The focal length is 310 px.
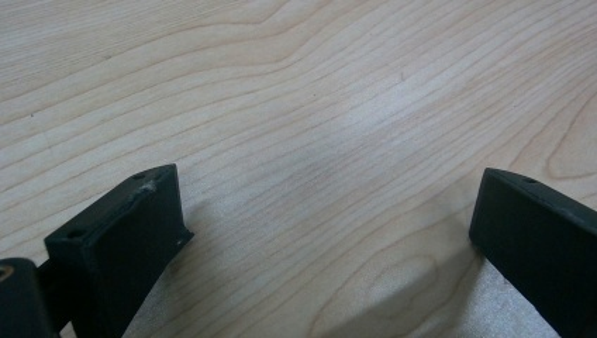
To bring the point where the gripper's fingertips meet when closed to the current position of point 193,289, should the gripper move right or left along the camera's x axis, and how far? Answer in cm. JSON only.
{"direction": "left", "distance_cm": 4.1}

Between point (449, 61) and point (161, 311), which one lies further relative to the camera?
point (449, 61)

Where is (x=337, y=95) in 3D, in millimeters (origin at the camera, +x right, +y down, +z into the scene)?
(15, -30, 122)

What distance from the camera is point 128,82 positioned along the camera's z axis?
0.125 m

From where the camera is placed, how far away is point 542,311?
6.7 centimetres

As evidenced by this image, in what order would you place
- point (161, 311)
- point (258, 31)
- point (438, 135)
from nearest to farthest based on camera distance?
point (161, 311) < point (438, 135) < point (258, 31)

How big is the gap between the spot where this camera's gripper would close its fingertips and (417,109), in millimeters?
48

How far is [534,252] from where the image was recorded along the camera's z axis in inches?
2.67

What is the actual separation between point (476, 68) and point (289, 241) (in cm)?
10.5

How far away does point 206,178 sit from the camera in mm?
107

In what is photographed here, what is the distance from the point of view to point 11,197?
105 millimetres

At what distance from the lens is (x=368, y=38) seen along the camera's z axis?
0.134 metres

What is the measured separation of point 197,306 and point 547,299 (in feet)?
0.290

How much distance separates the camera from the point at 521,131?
4.50 inches

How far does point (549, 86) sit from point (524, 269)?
3.59 inches

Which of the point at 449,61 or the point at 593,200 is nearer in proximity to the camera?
the point at 593,200

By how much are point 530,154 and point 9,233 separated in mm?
182

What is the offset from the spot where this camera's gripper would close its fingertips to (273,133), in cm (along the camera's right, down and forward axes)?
(-1.9, -2.1, 0.1)

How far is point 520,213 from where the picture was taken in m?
0.071

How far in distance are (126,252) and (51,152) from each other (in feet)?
0.254

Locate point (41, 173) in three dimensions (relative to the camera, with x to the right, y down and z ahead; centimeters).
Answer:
(-9.2, 0.2, 10.9)

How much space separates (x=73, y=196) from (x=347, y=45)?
120mm

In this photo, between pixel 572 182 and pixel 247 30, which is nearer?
pixel 572 182

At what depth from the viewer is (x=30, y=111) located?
0.119 m

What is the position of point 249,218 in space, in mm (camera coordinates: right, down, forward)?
(-16, 16, 101)

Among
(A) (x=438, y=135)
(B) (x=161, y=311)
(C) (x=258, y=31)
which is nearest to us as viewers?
(B) (x=161, y=311)

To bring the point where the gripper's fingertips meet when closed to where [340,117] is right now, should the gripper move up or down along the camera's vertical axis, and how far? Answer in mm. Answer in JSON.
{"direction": "up", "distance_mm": 27}
